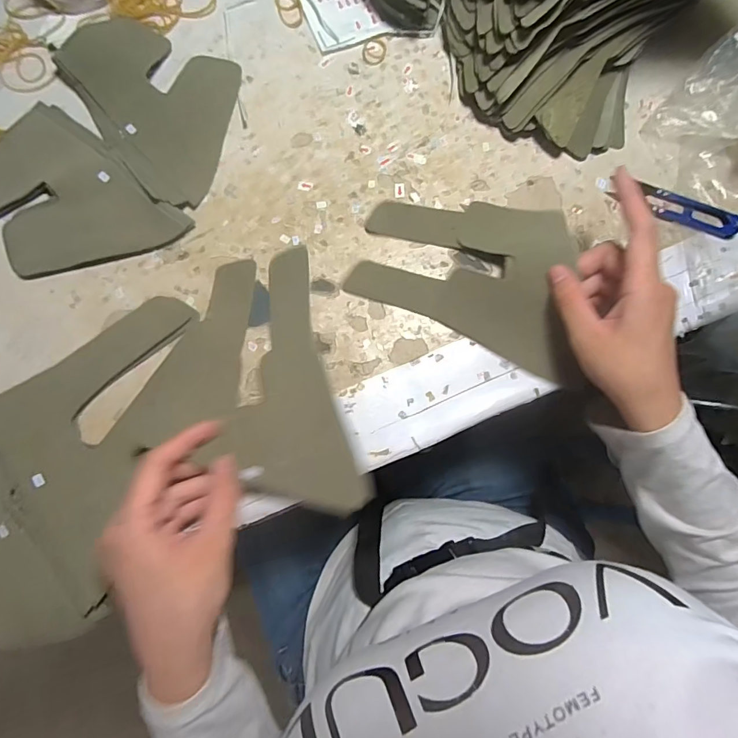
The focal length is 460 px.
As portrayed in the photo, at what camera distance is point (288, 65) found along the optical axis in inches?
14.52

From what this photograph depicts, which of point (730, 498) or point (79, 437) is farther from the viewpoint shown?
point (79, 437)

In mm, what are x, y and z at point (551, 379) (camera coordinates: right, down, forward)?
(135, 7, 331)

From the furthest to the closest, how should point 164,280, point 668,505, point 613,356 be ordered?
point 164,280 → point 668,505 → point 613,356

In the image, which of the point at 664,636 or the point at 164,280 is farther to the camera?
the point at 164,280

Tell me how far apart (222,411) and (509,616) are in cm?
22.1

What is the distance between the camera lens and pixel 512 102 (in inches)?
13.47

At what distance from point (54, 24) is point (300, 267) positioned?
0.917 ft

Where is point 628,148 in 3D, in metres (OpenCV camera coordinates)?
(0.213, -0.181, 0.356)

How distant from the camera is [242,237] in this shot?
0.351 m

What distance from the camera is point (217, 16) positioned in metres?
0.372

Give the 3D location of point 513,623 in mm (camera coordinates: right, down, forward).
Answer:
(70, 122, 221)

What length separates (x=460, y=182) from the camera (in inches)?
13.96

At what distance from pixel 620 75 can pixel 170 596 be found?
1.548 feet

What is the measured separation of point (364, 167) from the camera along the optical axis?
0.358 metres

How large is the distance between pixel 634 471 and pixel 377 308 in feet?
0.712

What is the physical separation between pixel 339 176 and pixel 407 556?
0.318 m

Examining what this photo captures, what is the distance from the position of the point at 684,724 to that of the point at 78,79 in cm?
51.7

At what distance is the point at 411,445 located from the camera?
1.084 feet

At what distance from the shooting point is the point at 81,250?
0.336 meters

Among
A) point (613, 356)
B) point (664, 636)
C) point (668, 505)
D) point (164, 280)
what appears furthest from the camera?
point (164, 280)

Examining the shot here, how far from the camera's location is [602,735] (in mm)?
167
